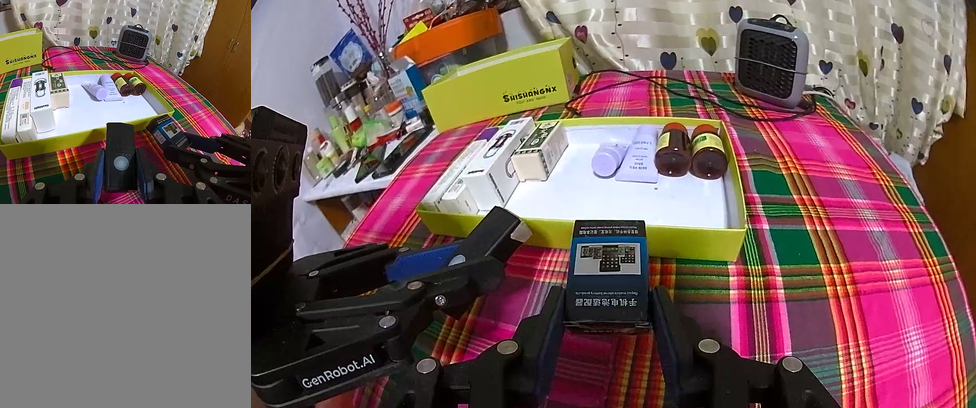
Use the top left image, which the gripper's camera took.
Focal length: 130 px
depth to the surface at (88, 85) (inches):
10.9
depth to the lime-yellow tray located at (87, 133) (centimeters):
15.4
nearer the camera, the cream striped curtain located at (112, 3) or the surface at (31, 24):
surface at (31, 24)
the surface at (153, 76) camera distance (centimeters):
43.2
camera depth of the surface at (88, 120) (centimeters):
20.5
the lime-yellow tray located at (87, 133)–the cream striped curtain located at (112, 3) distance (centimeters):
68.0
